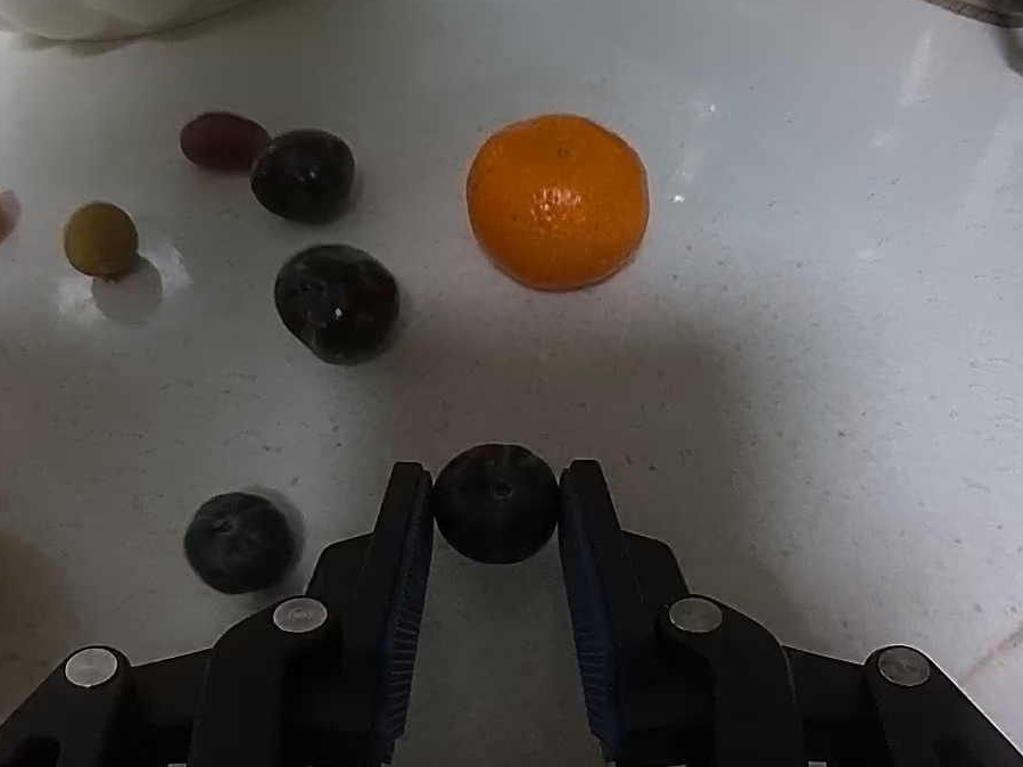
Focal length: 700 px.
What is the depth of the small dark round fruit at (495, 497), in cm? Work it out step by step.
Actual size ≈ 2.1 cm
Opposite edges: (495, 444), (495, 565)
Apparent size = 565 - 444 = 121 px
Distance from the camera = focal length × actual size / apparent size = 700 × 2.1 / 121 = 12.1 cm
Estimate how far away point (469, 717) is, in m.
0.11
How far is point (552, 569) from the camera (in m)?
0.13
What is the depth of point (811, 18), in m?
0.28
